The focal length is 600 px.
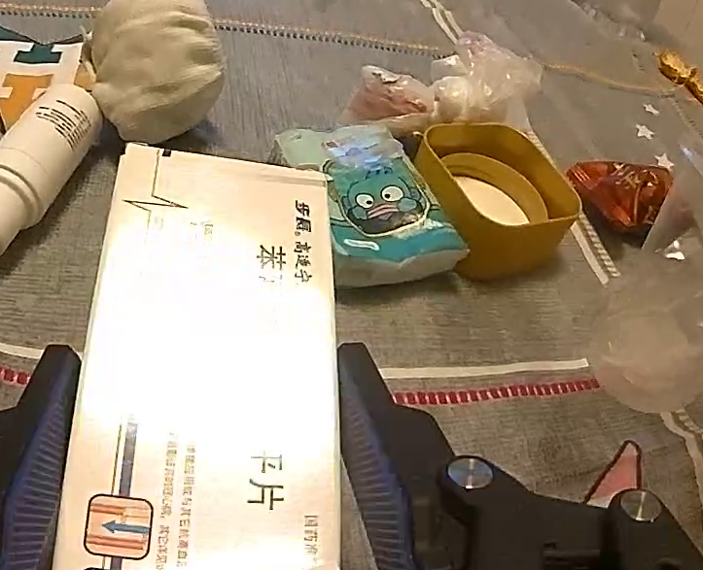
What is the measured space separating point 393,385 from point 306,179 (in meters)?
0.083

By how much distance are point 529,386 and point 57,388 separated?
0.165 m

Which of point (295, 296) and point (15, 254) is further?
point (15, 254)

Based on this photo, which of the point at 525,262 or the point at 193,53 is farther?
the point at 525,262

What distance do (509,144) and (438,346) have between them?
0.113 meters

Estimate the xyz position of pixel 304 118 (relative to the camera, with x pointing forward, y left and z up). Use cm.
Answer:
(28.2, 2.1, 8.0)

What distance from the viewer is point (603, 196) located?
11.15 inches

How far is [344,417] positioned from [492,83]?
0.207 m

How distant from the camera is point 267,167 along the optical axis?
14.1 cm

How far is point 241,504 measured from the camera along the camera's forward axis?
10.1cm

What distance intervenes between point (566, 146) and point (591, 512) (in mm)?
292

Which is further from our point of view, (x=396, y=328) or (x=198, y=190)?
(x=396, y=328)

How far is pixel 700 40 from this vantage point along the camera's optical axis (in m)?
0.686

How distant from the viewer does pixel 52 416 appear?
0.091m

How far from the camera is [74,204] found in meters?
0.206

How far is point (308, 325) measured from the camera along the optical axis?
0.123 meters

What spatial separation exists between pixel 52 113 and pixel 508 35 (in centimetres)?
36.0

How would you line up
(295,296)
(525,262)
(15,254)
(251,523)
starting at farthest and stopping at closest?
(525,262)
(15,254)
(295,296)
(251,523)

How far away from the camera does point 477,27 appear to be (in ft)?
1.389

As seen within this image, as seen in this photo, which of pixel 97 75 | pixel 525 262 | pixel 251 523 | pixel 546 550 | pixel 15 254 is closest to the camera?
pixel 546 550

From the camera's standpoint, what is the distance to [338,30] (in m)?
0.358

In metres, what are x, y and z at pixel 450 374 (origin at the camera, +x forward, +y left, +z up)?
(0.206, -0.035, -0.031)

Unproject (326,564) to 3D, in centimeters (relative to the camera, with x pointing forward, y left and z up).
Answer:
(10.0, 0.2, -5.0)
